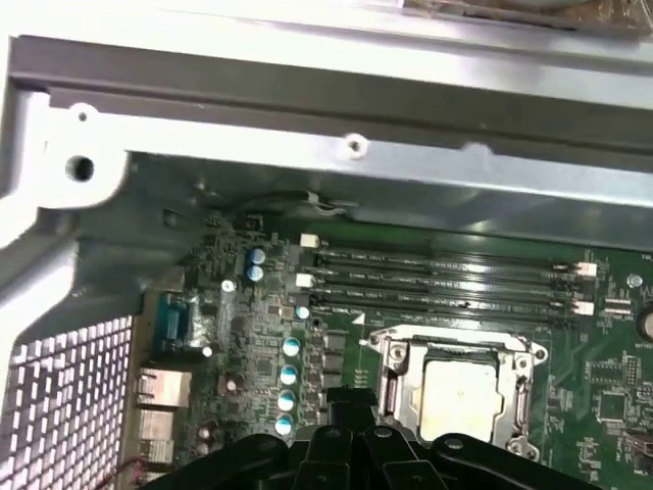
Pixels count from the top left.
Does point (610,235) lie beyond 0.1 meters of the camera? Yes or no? Yes
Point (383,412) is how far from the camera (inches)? 8.7 inches.
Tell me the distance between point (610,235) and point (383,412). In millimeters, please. About 147 millimeters.
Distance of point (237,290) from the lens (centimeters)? The camera is 22.5 centimeters from point (237,290).
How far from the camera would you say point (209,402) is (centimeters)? 22.2 centimeters from the camera.
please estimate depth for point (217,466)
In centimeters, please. I'd estimate 9.8 centimeters.
